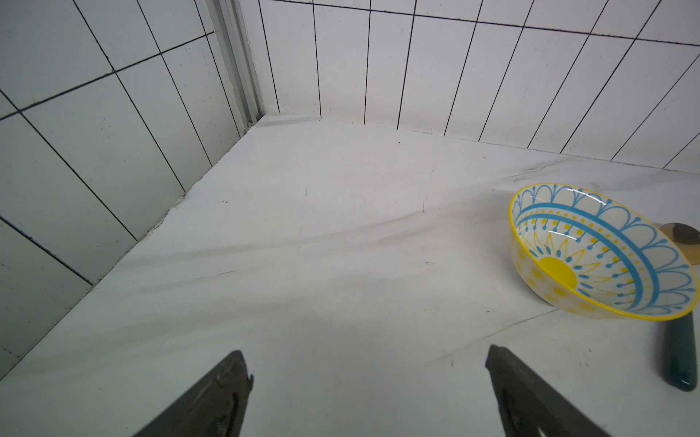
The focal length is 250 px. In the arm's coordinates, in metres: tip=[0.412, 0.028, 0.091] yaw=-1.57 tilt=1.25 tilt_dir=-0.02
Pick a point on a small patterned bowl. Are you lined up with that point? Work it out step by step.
Small patterned bowl: pixel (594, 258)
Going straight down, the gripper lands at: (350, 401)
Gap right in the picture ≈ 0.212 m
Gap up in the picture ≈ 0.097 m
Picture right, in the arm's axes = (cos(yaw), sin(yaw)) = (cos(-1.57), sin(-1.57)) = (0.001, -1.000)
Picture up, in the arm's axes = (-sin(yaw), cos(yaw)) = (1.000, 0.001)
Move = gap right × picture right + gap up × picture up = 0.212 × (0.001, -1.000) + 0.097 × (1.000, 0.001) = (0.097, -0.212) m
Goal = tip + move = (0.412, 0.028) + (0.097, -0.212) = (0.509, -0.184) m
Distance to move = √(0.097² + (-0.212)²) = 0.233 m
Lined up (within 0.02 m)? 0.233 ≥ 0.02, so no
